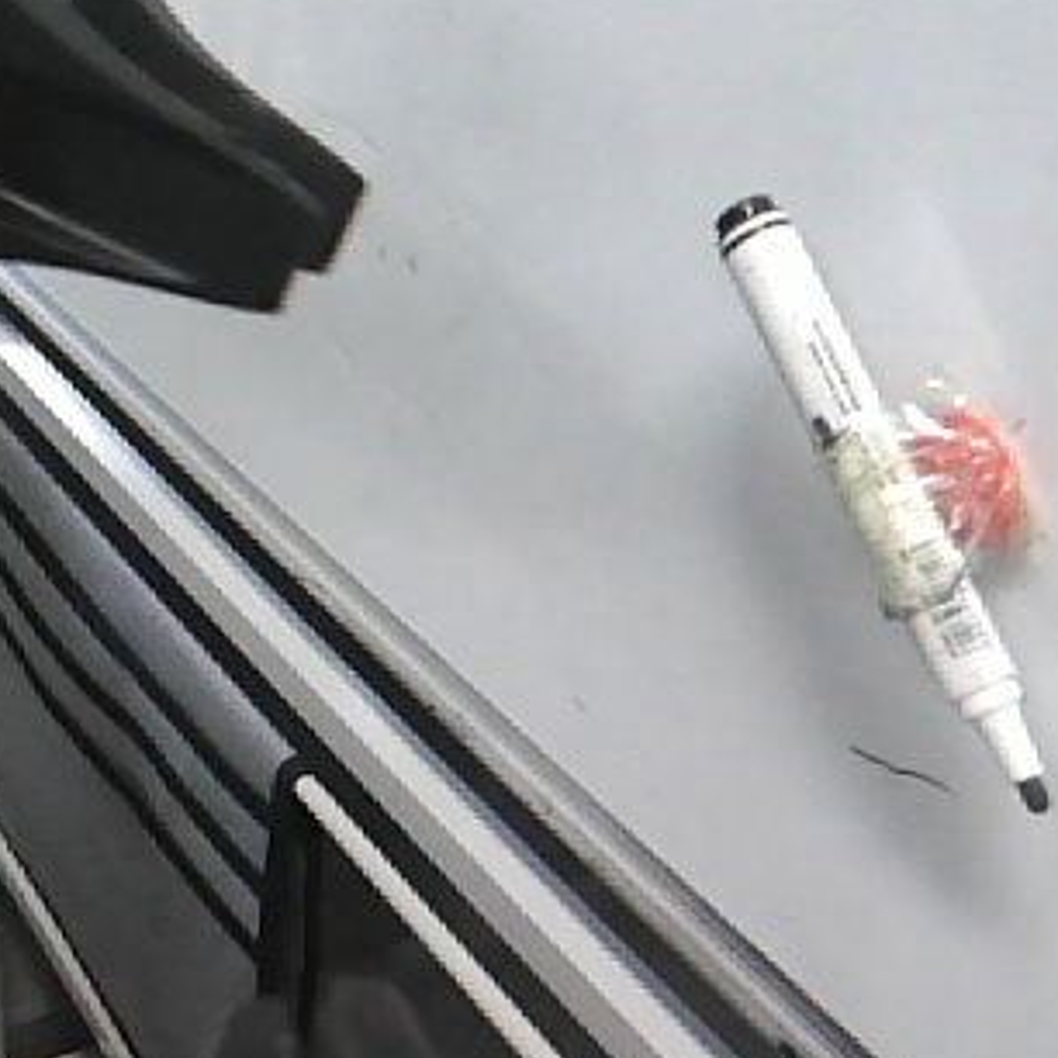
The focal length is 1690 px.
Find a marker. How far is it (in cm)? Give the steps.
Location: (924, 582)
Edge pixels: (747, 203), (1032, 810)
Size in the image = √((1032 - 747)² + (810 - 203)²) = 671 px
Actual size ≈ 13.7 cm
Distance = focal length × actual size / size in the image = 1690 × 13.7 / 671 = 34.5 cm
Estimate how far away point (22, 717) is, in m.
0.97
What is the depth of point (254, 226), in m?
0.29
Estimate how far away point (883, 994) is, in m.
0.40
